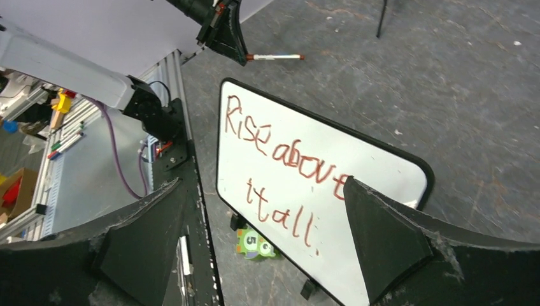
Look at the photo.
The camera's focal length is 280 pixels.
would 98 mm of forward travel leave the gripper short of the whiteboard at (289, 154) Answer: Yes.
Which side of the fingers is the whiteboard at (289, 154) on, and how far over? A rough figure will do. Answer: Roughly 1 in right for the whiteboard at (289, 154).
